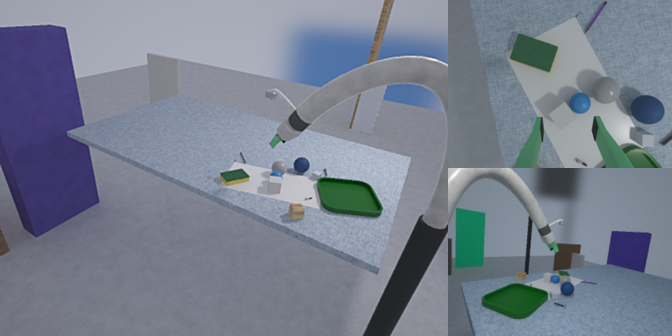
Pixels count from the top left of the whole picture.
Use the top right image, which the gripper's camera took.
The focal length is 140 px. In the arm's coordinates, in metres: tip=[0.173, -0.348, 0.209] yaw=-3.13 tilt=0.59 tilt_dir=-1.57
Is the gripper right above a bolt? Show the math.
Bolt: pixel (581, 162)
Going straight down, the gripper lands at: (563, 107)
Gap right in the image ≈ 0.042 m
Gap up in the image ≈ -0.143 m
Image right, in the arm's axes = (cos(yaw), sin(yaw)) = (cos(-3.13), sin(-3.13)) = (-1.000, -0.012)
Image up, in the arm's axes = (-sin(yaw), cos(yaw)) = (0.012, -1.000)
Move = gap right × image right + gap up × image up = 0.042 × (-1.000, -0.012) + (-0.143) × (0.012, -1.000) = (-0.044, 0.142) m
Target = tip + move = (0.173, -0.348) + (-0.044, 0.142) = (0.129, -0.206) m
Distance to move = √((-0.044)² + 0.142²) = 0.149 m
Lined up (within 0.02 m)? 0.149 ≥ 0.02, so no
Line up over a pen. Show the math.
Pen: pixel (596, 16)
Going straight down, the gripper lands at: (563, 107)
Gap right in the image ≈ 0.090 m
Gap up in the image ≈ 0.223 m
Image right, in the arm's axes = (cos(yaw), sin(yaw)) = (cos(-3.13), sin(-3.13)) = (-1.000, -0.012)
Image up, in the arm's axes = (-sin(yaw), cos(yaw)) = (0.012, -1.000)
Move = gap right × image right + gap up × image up = 0.090 × (-1.000, -0.012) + 0.223 × (0.012, -1.000) = (-0.087, -0.224) m
Target = tip + move = (0.173, -0.348) + (-0.087, -0.224) = (0.086, -0.572) m
Distance to move = √((-0.087)² + (-0.224)²) = 0.240 m
Lined up before the move (within 0.02 m)? 0.240 ≥ 0.02, so no
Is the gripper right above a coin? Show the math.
Coin: pixel (511, 26)
Going straight down, the gripper lands at: (563, 107)
Gap right in the image ≈ -0.130 m
Gap up in the image ≈ 0.205 m
Image right, in the arm's axes = (cos(yaw), sin(yaw)) = (cos(-3.13), sin(-3.13)) = (-1.000, -0.012)
Image up, in the arm's axes = (-sin(yaw), cos(yaw)) = (0.012, -1.000)
Move = gap right × image right + gap up × image up = -0.130 × (-1.000, -0.012) + 0.205 × (0.012, -1.000) = (0.132, -0.203) m
Target = tip + move = (0.173, -0.348) + (0.132, -0.203) = (0.305, -0.551) m
Distance to move = √(0.132² + (-0.203)²) = 0.242 m
Lined up (within 0.02 m)? 0.242 ≥ 0.02, so no
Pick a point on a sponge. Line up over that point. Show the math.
Sponge: pixel (534, 53)
Going straight down, the gripper lands at: (563, 107)
Gap right in the image ≈ -0.067 m
Gap up in the image ≈ 0.127 m
Image right, in the arm's axes = (cos(yaw), sin(yaw)) = (cos(-3.13), sin(-3.13)) = (-1.000, -0.012)
Image up, in the arm's axes = (-sin(yaw), cos(yaw)) = (0.012, -1.000)
Move = gap right × image right + gap up × image up = -0.067 × (-1.000, -0.012) + 0.127 × (0.012, -1.000) = (0.069, -0.126) m
Target = tip + move = (0.173, -0.348) + (0.069, -0.126) = (0.242, -0.474) m
Distance to move = √(0.069² + (-0.126)²) = 0.144 m
Lined up before the move (within 0.02 m)? 0.144 ≥ 0.02, so no
